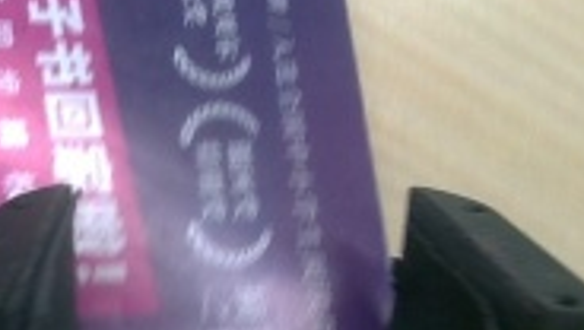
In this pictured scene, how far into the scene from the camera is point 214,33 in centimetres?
11.6

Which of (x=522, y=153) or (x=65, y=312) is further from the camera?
(x=522, y=153)

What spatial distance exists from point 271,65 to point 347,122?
1.6 cm

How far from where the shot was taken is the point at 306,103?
11.4 centimetres

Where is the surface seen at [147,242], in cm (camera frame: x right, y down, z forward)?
(-2.1, 1.1, 9.6)

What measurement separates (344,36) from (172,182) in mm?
55

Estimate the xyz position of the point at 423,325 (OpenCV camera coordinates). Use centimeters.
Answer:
(1.6, 2.0, 8.9)

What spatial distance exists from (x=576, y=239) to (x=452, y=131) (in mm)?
31

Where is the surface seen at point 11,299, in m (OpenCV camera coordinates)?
(-0.028, 0.013, 0.064)

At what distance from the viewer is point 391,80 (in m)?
0.146

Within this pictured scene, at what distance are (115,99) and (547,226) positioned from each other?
8.9cm

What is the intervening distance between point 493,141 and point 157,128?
0.246 feet

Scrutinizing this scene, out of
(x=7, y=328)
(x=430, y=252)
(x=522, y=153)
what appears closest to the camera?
(x=7, y=328)

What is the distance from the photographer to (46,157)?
3.77 inches

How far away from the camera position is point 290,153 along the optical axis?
0.355 feet

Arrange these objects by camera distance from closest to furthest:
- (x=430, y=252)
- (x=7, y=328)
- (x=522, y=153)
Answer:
(x=7, y=328) < (x=430, y=252) < (x=522, y=153)

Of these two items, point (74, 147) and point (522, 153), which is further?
point (522, 153)

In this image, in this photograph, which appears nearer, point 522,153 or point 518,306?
point 518,306

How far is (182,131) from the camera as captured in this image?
10.4 cm

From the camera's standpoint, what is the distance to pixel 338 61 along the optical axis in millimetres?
136

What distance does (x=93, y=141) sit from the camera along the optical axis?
0.324 feet

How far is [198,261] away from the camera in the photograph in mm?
98
